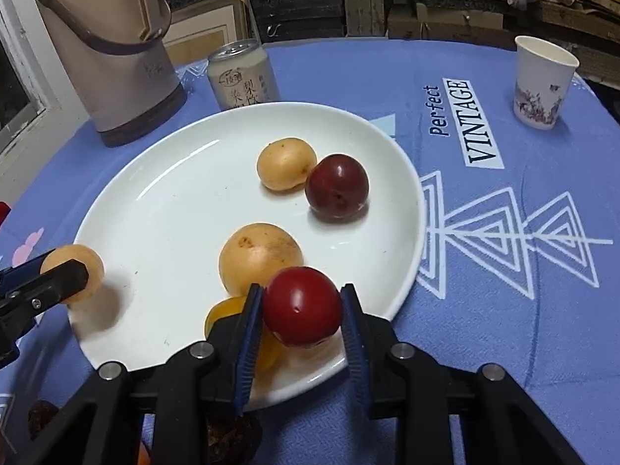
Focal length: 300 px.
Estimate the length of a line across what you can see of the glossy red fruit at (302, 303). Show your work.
True size ≈ 3.0 cm
Edges: (302, 267), (302, 346)
Size in pixels = 346 - 267 = 79 px
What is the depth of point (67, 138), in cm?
105.6
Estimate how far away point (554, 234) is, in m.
0.161
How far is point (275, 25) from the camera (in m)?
1.131
